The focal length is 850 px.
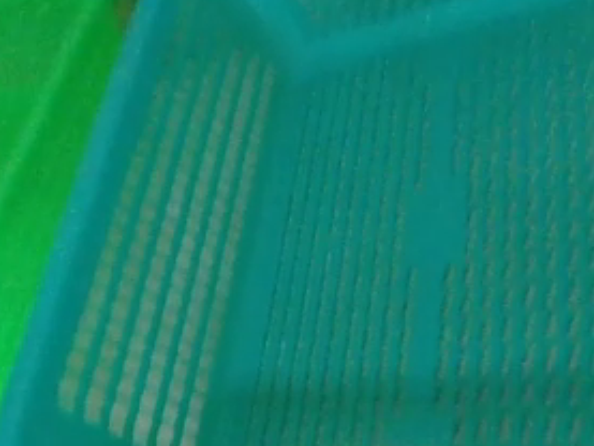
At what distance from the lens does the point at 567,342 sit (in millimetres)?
341

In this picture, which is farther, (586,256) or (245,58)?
(245,58)

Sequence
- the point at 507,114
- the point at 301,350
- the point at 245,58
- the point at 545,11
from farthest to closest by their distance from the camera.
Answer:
1. the point at 245,58
2. the point at 545,11
3. the point at 507,114
4. the point at 301,350

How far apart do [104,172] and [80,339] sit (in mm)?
81

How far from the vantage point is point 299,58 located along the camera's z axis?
51.8 centimetres

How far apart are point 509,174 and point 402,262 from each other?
0.211ft

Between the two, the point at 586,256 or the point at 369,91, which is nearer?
the point at 586,256

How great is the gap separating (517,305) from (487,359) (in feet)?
0.09

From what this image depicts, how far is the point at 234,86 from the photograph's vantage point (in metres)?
0.47

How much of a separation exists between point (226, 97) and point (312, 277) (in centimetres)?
11.5

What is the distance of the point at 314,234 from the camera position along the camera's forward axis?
439 mm

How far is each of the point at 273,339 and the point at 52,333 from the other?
0.12m

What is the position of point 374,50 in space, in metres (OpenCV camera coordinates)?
(0.044, -0.099, 0.503)

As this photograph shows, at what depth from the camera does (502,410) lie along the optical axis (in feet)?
1.10

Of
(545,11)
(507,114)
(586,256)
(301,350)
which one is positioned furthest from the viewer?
(545,11)

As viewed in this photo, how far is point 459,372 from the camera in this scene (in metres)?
0.35

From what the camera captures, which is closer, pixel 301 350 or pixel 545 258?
pixel 545 258

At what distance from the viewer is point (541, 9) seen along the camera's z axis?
1.505 ft

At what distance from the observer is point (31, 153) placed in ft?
1.43

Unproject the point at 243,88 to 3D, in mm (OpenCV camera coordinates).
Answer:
(-31, -74, 481)

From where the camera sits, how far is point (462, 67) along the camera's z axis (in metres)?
0.46

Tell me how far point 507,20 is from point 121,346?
0.878ft

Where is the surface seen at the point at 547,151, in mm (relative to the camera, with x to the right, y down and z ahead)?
(116, -32, 403)
